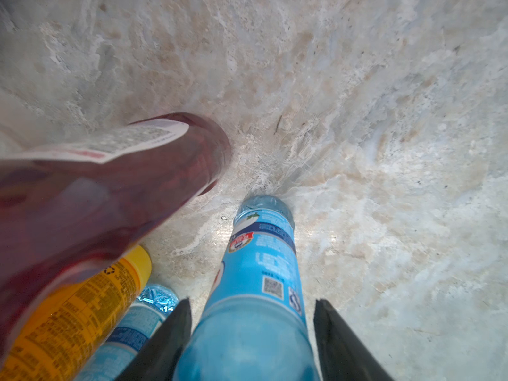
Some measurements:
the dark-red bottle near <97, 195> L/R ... left
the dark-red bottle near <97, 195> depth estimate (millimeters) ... 57
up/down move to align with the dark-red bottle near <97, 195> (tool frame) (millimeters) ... 61 up
